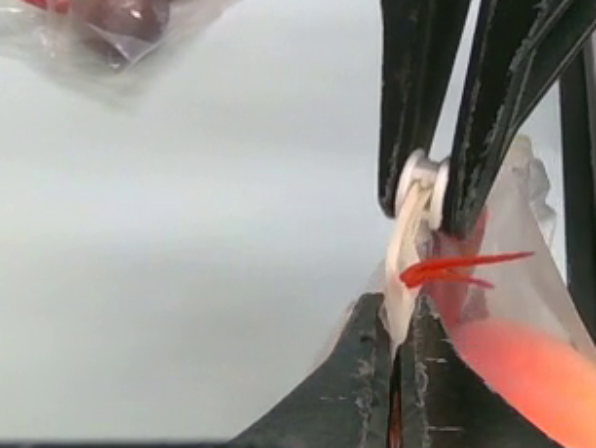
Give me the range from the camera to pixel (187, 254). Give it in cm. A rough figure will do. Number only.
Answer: 48
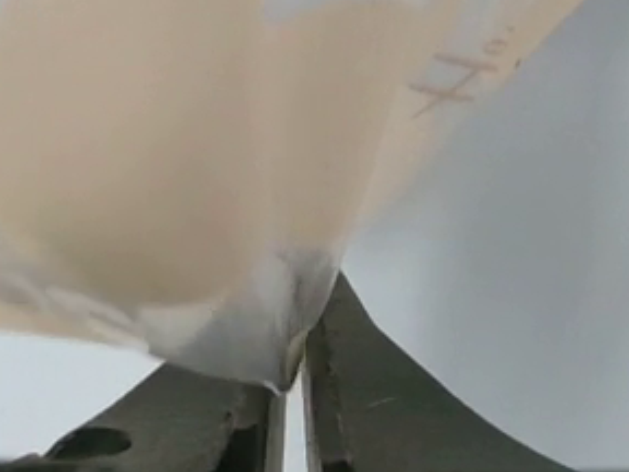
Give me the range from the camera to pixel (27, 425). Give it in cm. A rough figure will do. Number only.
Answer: 26
